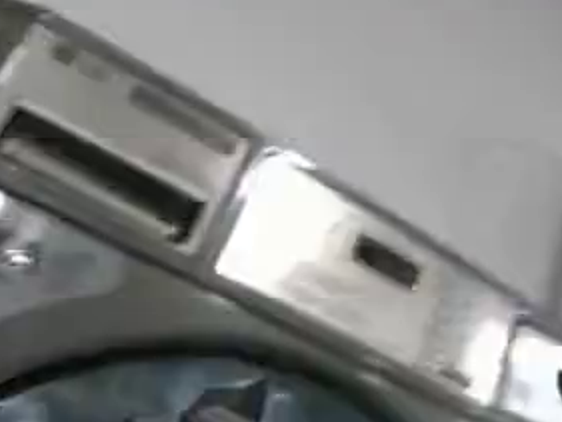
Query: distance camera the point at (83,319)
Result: ~0.494 m
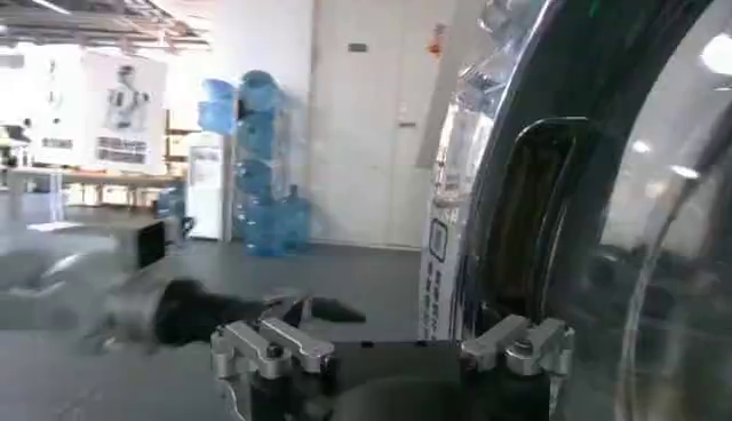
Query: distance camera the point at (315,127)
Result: ~3.047 m
